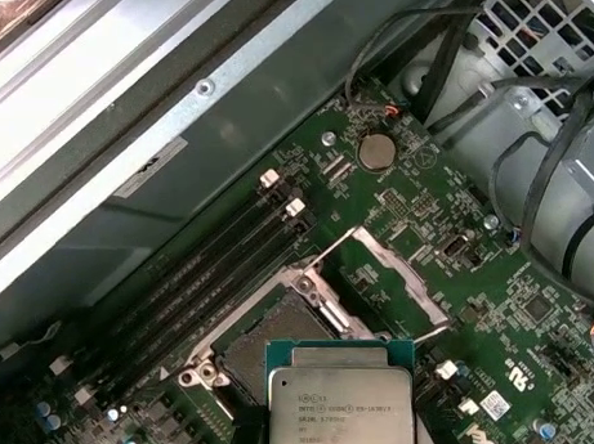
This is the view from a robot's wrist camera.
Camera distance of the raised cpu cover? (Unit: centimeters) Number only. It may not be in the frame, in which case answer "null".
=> 28.1
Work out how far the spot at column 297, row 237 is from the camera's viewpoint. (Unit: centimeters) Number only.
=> 28.1
